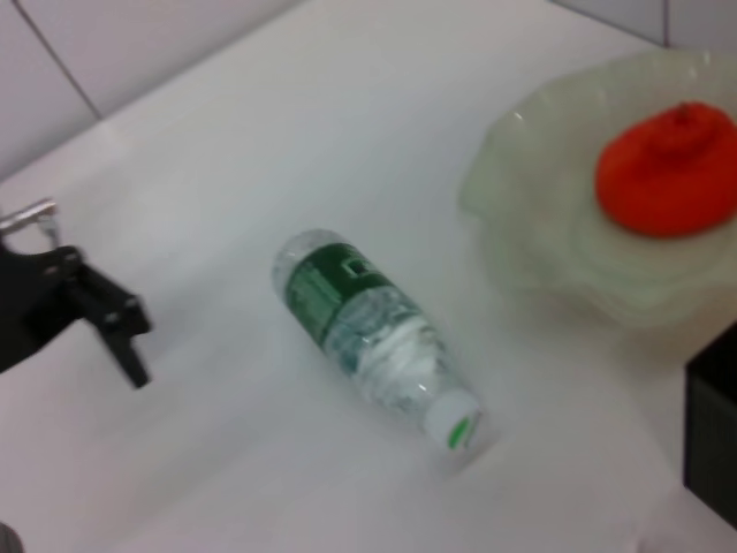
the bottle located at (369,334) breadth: 5.6 centimetres.
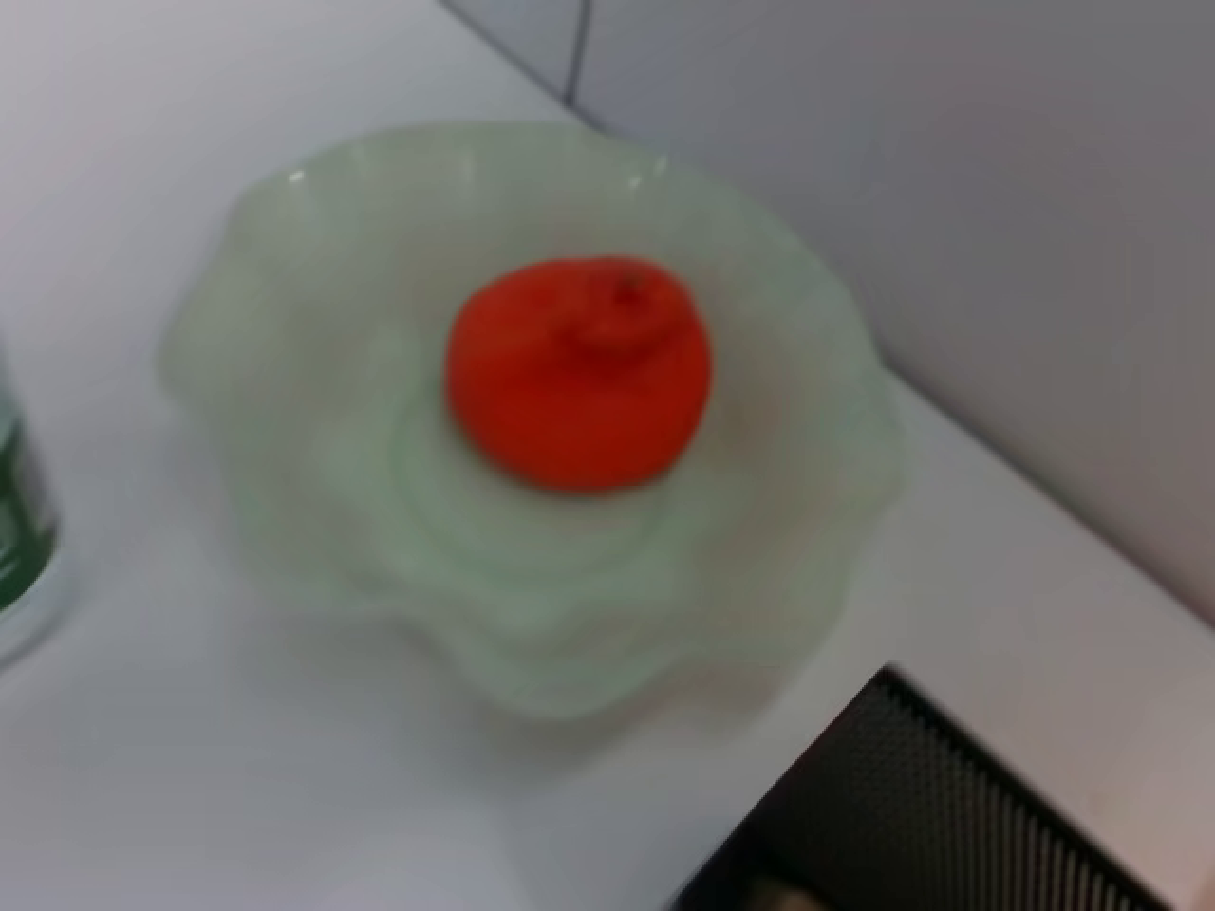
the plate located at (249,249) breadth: 22.0 centimetres.
